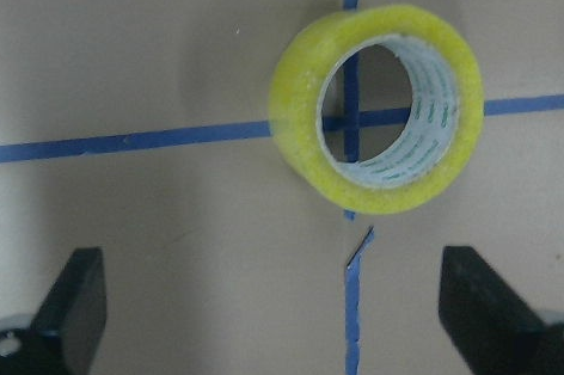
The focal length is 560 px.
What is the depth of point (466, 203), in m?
0.37
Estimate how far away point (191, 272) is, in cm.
34.5
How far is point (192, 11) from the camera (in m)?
0.32
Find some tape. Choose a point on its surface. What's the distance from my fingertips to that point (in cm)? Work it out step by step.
Where the fingertips would meet: pixel (271, 262), depth ≈ 15.9 cm
Tape: pixel (434, 146), depth ≈ 31.8 cm
Forward = object depth - fingertip depth = 31.8 - 15.9 = 15.9 cm
Right of the fingertips ≈ 10.4 cm
Down from the fingertips ≈ -2.8 cm
Straight-line distance = √(forward² + right² + down²) = √(15.9² + 10.4² + (-2.8)²) = 19.2 cm
